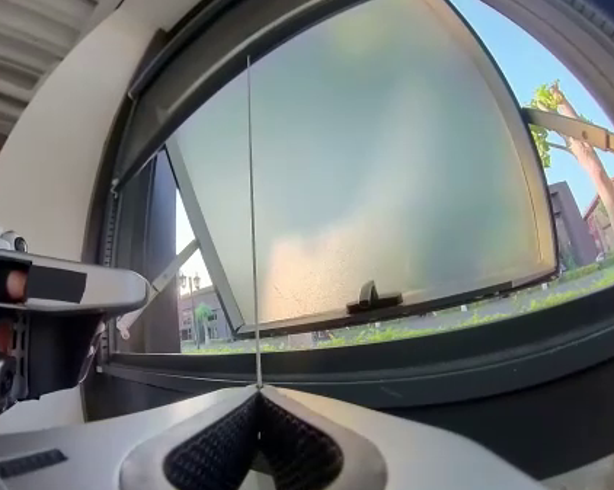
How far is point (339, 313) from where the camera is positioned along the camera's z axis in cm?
48.3

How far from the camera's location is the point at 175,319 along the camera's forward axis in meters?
0.483

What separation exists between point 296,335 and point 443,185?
1.534 ft

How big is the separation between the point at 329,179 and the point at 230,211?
0.268m

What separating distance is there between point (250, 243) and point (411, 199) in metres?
0.382

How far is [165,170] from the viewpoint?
56.0 centimetres

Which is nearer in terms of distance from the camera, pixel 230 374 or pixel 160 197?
pixel 230 374

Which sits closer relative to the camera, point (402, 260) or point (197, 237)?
point (402, 260)

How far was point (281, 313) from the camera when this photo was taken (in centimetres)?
54.4

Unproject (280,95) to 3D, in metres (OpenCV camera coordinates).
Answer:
(-0.051, -0.363, 0.490)

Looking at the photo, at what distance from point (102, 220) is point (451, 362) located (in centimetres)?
57.7

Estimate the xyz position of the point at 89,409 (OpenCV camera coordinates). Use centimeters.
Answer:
(-38.1, 28.8, 20.4)

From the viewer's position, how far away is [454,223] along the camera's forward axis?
16.25 inches

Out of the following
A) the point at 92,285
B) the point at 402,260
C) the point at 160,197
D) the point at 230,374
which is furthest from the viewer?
the point at 160,197

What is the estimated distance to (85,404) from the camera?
203 millimetres

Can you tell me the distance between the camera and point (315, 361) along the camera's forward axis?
0.439 feet

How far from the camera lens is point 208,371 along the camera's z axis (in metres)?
0.170

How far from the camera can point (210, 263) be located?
56.4cm

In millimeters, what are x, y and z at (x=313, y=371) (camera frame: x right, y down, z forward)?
(7, 82, 130)

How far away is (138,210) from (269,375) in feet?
1.670

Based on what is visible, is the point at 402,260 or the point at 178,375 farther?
the point at 402,260

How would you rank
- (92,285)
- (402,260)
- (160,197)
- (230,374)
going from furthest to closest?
(160,197) → (402,260) → (230,374) → (92,285)

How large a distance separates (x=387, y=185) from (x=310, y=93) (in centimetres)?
26.8
